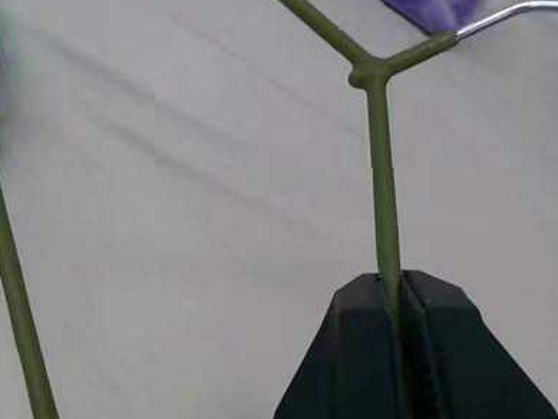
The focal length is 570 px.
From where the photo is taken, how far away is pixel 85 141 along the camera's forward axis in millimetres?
253

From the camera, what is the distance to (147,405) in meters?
0.188

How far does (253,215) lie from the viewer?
10.49 inches

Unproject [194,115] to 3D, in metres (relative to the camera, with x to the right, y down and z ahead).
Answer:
(-0.042, -0.047, 0.291)

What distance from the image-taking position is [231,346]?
218mm

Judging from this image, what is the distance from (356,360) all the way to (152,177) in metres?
0.201

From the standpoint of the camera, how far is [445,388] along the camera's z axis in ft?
0.213

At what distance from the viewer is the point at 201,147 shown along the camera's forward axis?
280mm

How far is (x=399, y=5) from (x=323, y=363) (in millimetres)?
446

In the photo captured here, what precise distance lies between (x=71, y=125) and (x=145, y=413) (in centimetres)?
13.3

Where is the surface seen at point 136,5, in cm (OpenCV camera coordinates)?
(-7.7, -11.2, 32.3)

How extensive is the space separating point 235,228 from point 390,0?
0.296 m

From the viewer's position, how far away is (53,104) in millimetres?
259

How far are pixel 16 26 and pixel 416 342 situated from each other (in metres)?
0.265

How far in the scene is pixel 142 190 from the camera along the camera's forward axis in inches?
9.85

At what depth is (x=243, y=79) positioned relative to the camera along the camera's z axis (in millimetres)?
322

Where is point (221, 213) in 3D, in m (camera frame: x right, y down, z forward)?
(-0.025, 0.002, 0.260)
